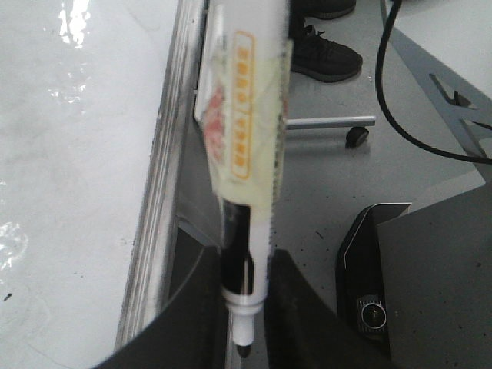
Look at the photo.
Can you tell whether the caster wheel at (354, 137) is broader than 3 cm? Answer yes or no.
Yes.

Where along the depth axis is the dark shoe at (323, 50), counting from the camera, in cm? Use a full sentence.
In this image, the depth of the dark shoe at (323, 50) is roughly 120.8 cm.

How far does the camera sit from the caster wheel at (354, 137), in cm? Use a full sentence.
Seen from the camera, the caster wheel at (354, 137) lies at a depth of 110.6 cm.

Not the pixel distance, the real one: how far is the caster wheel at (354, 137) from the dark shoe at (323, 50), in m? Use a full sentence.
The vector from the caster wheel at (354, 137) to the dark shoe at (323, 50) has a length of 0.312 m.

